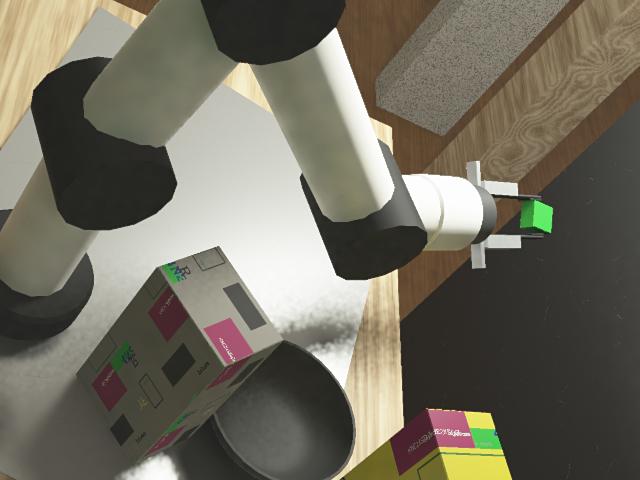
Determine the distance from the block seen at (x=536, y=217) to the bowl seen at (x=288, y=419). Report lengths in cm.
=> Close to 36.1 centimeters.
What is the distance between the camera and the point at (x=215, y=210) (cm)?
=> 117.2 centimeters or so.
Which one is deeper in the image, the block seen at (x=536, y=217) or the point at (x=222, y=353)?
=> The block seen at (x=536, y=217) sits farther back.
I'm trying to figure out if the bowl seen at (x=288, y=419) or the box seen at (x=177, y=353) is closer to the camera. Which?
=> Pretty sure it's the box.
What's the distance between the point at (x=215, y=210) and the point at (x=411, y=476) (cm)?
=> About 39.3 centimeters, straight-line.
What's farther from the viewpoint: the point at (x=617, y=361) or the point at (x=566, y=51)?
=> The point at (x=566, y=51), I'd say.
Which of the point at (x=577, y=121) and the point at (x=156, y=326) is at the greater distance from the camera?
=> Probably the point at (x=577, y=121).
What's the range from the camera to the point at (x=411, y=476) (cm)?
=> 90.4 centimeters or so.
